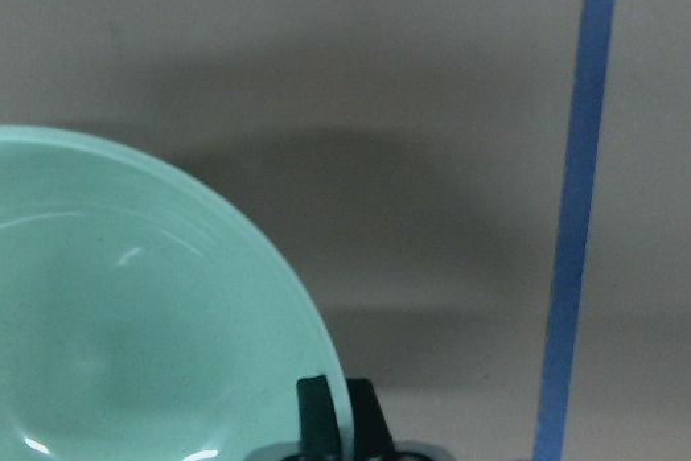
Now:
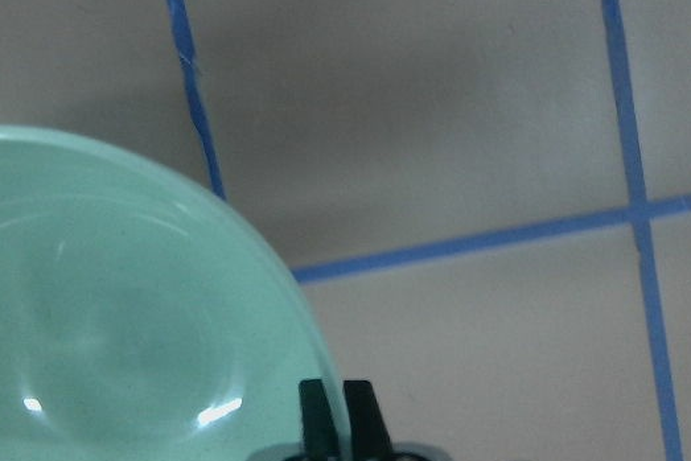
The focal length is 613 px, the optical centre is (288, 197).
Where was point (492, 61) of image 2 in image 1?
out of view
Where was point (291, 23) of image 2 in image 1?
out of view
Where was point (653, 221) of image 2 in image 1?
out of view
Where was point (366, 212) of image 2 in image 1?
out of view
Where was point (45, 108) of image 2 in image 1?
out of view
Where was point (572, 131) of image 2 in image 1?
out of view
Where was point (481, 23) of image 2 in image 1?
out of view
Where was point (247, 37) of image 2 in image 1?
out of view
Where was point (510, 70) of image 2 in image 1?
out of view
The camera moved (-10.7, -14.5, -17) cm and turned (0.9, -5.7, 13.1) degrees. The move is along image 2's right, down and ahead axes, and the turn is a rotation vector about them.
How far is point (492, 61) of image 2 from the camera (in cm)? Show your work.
Match in image 1: out of view, so can't triangulate
Estimated depth ≈ 33.2 cm
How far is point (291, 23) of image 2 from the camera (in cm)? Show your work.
Match in image 1: out of view, so can't triangulate
Estimated depth ≈ 33.6 cm
